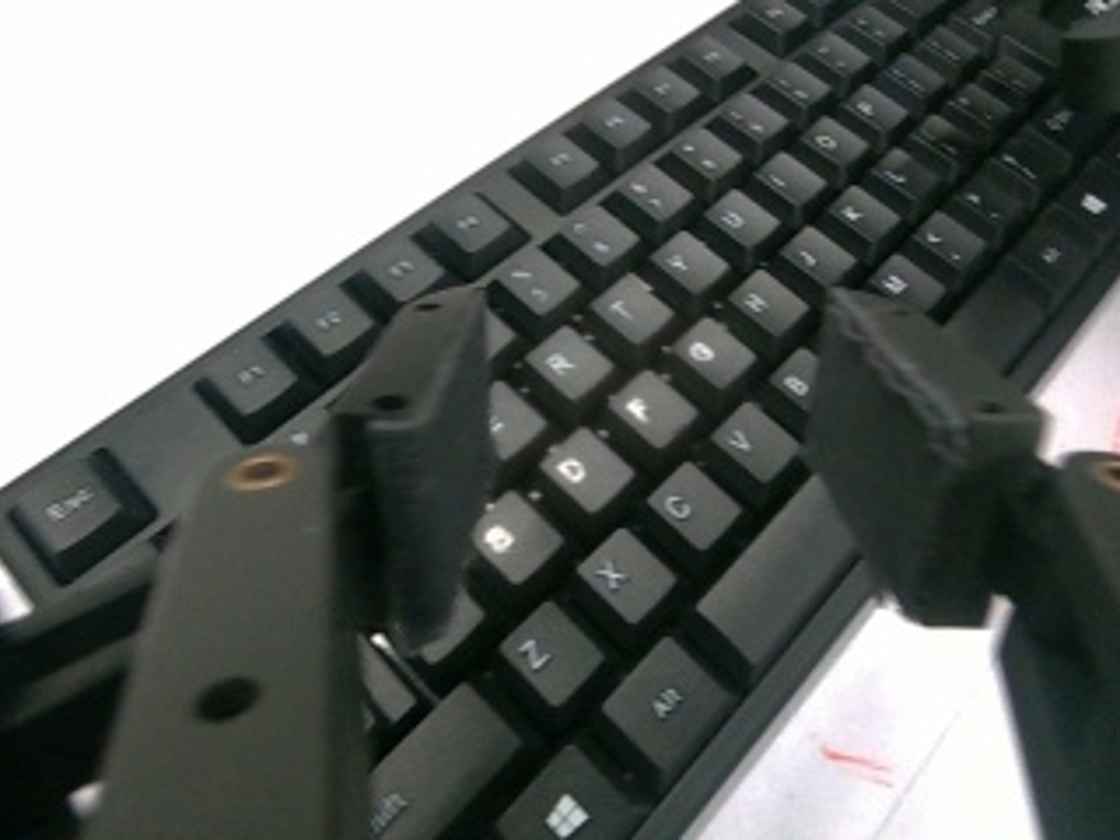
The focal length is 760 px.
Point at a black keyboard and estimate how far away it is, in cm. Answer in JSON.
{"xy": [845, 145], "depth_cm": 19.0}
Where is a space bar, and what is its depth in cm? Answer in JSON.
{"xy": [754, 610], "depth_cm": 13.6}
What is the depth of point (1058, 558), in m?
0.071
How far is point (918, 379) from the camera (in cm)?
8.7
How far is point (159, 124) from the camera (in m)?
0.205
